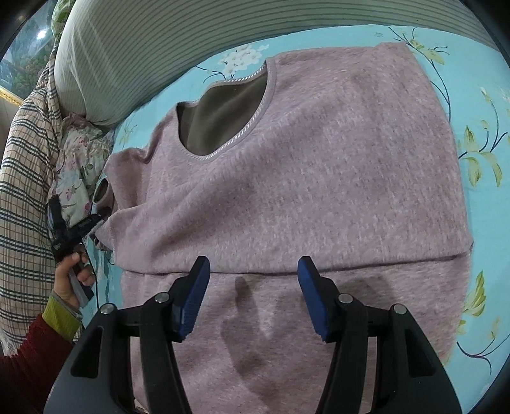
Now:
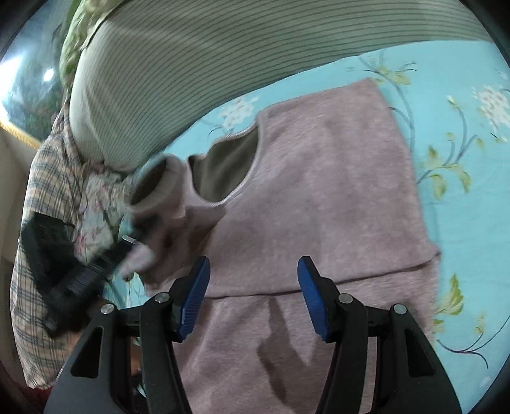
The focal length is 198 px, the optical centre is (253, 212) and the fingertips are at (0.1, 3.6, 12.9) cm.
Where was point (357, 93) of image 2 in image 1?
[391, 52]
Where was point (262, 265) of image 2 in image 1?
[259, 235]
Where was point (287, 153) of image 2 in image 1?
[301, 103]
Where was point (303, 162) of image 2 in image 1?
[323, 115]
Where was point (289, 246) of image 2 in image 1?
[296, 213]
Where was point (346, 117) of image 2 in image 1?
[379, 72]
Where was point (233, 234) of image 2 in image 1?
[224, 193]
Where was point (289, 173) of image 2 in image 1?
[303, 123]
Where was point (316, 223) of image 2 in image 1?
[334, 188]
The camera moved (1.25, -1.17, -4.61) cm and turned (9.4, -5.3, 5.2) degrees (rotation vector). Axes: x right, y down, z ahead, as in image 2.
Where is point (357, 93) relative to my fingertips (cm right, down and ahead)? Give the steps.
Same point in image 1: (391, 52)
Lens distortion: too large to triangulate
Estimated depth ≈ 16.0 cm
Right of the camera ≈ 11.1 cm
Down from the camera ≈ -12.7 cm
Offset = (right, down, depth) - fingertips = (11.1, -12.7, 16.0) - (0.1, 3.6, 12.9) = (11.0, -16.3, 3.1) cm
Between the fingers? no
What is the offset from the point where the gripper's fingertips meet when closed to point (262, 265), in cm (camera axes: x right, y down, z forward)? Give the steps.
Same point in image 1: (259, 235)
Lens distortion: small
With the camera's turn undone = (259, 235) rotated by (-9.4, 5.3, -5.2) degrees = (282, 268)
Shift in x = 282 - 262 = 20 px
Pixels from centre = 282 - 253 = 29 px
Depth = (focal length · move right - pixels from centre · move ahead) / shift = (198 · 1.25 - 29 · (-4.61)) / 20 = (247.5 - (-133.69)) / 20 = 381.19 / 20 = 19.1 cm
Right of the camera = (x - centre x) · depth / focal length = (262 - 253) · 19.1 / 198 = 0.9 cm
Down from the camera = (y - centre y) · depth / focal length = (265 - 212) · 19.1 / 198 = 5.1 cm
Offset = (right, down, depth) - fingertips = (0.9, 5.1, 19.1) - (0.1, 3.6, 12.9) = (0.8, 1.5, 6.2) cm
Between the fingers? no
